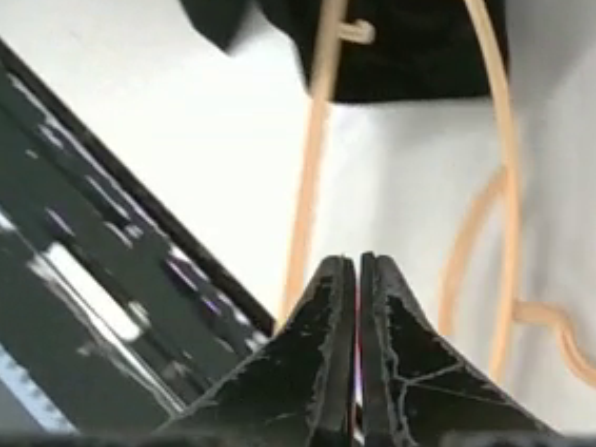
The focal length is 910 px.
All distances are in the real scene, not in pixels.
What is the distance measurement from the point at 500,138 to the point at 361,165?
75 mm

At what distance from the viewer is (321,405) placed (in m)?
0.086

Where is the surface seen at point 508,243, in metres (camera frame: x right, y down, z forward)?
(0.108, 0.010, 0.459)

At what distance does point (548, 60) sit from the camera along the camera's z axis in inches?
18.12

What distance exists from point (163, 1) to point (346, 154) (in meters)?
0.139

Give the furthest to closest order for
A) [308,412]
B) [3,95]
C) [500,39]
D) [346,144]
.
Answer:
[3,95] → [346,144] → [500,39] → [308,412]

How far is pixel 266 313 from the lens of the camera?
0.498 meters

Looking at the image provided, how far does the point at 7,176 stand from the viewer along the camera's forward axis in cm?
53.7

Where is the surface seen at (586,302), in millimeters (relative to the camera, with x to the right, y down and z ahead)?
(146, 40, 453)

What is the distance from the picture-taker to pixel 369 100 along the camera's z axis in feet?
1.514

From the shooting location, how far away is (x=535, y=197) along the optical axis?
0.461 meters

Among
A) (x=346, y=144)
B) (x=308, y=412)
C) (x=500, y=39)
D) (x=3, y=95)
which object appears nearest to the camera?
(x=308, y=412)

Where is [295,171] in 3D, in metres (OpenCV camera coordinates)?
(0.000, -0.029, 0.495)

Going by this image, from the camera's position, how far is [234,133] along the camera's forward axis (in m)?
0.505

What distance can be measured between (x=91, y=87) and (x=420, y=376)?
463mm

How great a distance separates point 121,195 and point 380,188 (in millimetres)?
148

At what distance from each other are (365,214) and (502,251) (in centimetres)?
7.5

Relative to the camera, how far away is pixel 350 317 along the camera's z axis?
113 mm

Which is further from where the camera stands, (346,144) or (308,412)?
(346,144)

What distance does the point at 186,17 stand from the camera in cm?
51.1

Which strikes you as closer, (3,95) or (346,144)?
(346,144)

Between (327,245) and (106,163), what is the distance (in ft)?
0.454
